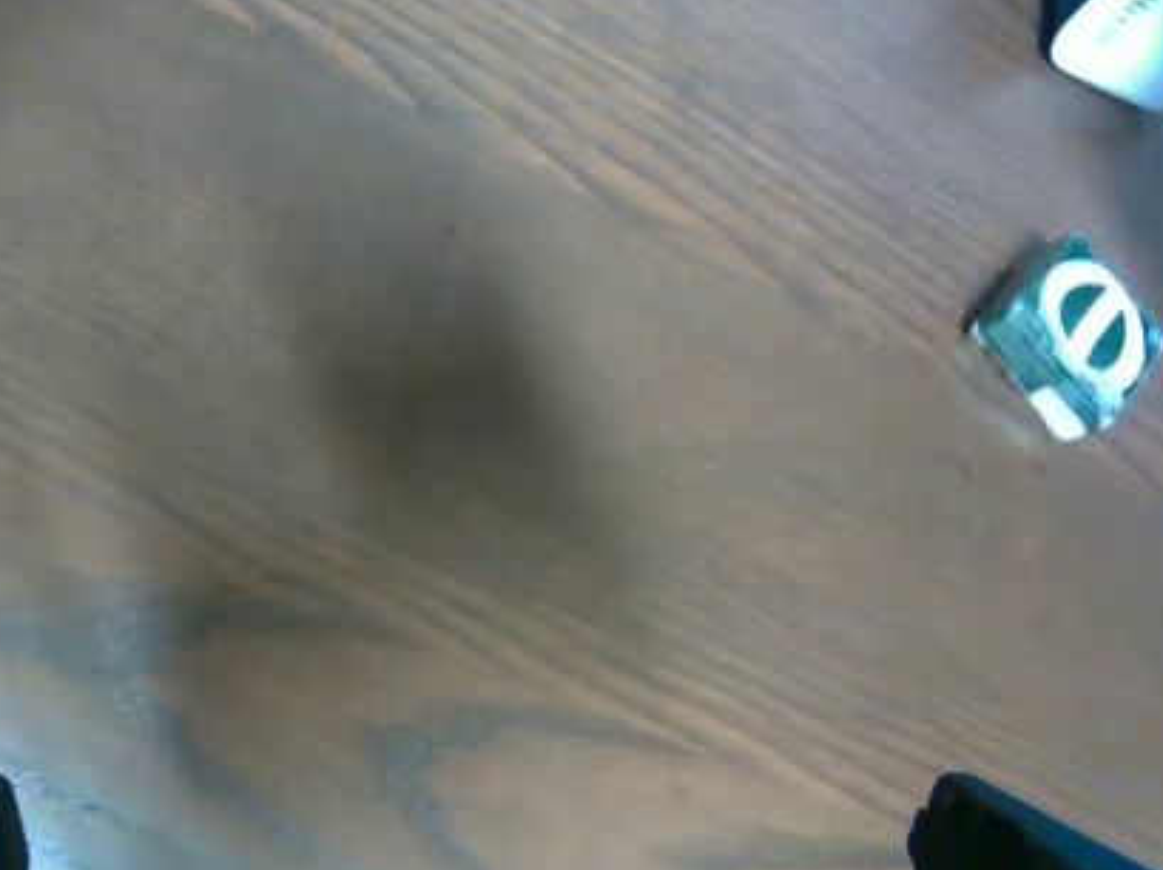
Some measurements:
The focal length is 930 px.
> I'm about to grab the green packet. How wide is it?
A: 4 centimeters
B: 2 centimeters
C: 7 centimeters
C
